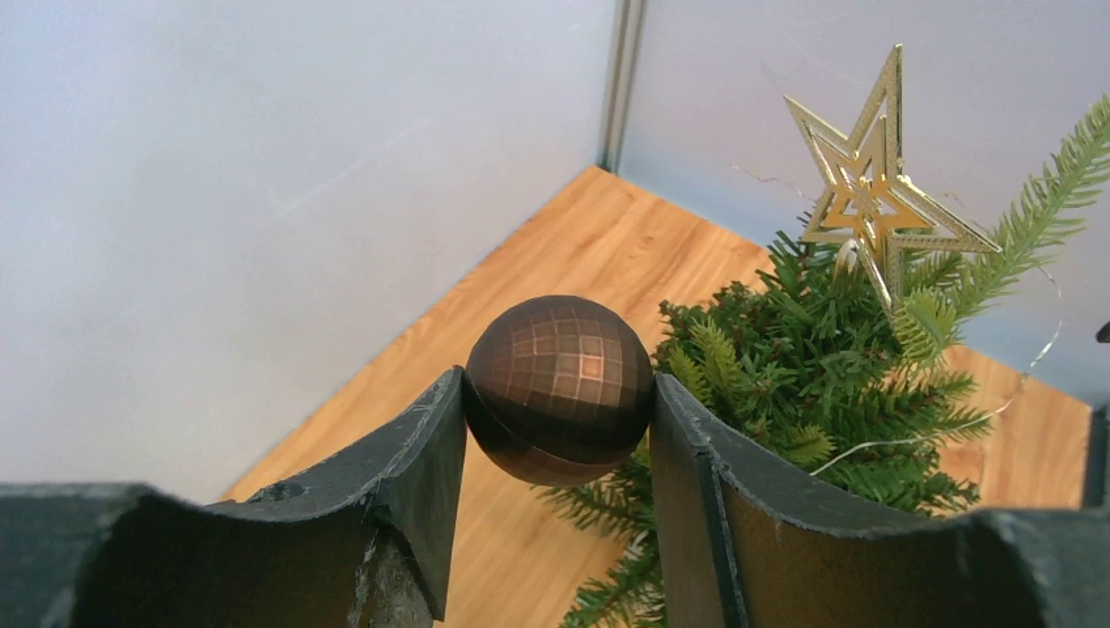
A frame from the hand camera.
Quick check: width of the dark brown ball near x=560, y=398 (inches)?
1.7 in
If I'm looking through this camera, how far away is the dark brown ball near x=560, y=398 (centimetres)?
12.4 cm
